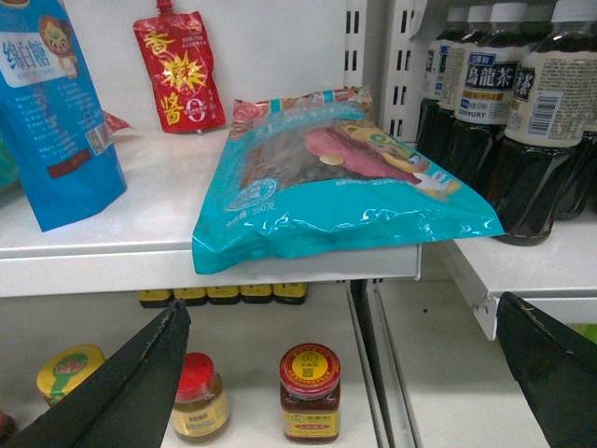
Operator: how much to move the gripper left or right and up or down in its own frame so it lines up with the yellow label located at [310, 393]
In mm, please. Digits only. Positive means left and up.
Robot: 4, -289
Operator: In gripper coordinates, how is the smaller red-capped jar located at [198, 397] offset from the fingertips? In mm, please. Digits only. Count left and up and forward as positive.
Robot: 130, -300, 197
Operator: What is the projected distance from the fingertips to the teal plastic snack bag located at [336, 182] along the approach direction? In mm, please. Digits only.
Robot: 180
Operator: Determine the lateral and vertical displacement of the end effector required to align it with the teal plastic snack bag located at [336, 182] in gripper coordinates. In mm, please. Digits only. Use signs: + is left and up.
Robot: -13, -35
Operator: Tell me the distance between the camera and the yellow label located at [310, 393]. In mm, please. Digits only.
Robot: 413
